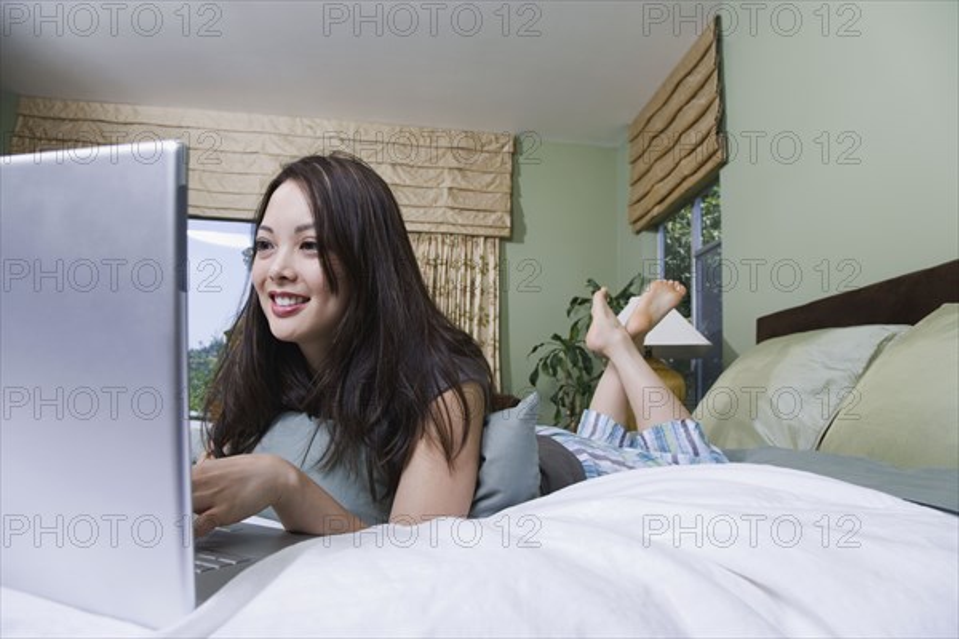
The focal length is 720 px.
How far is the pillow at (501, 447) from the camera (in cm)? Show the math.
Opposite edges: (537, 393), (470, 517)
Real span ≈ 18.3 cm
Span in pixels = √((537 − 470)² + (517 − 393)²) = 141 px
Depth = focal length × real span ÷ span in pixels = 720 × 18.3 ÷ 141 = 93.4 cm
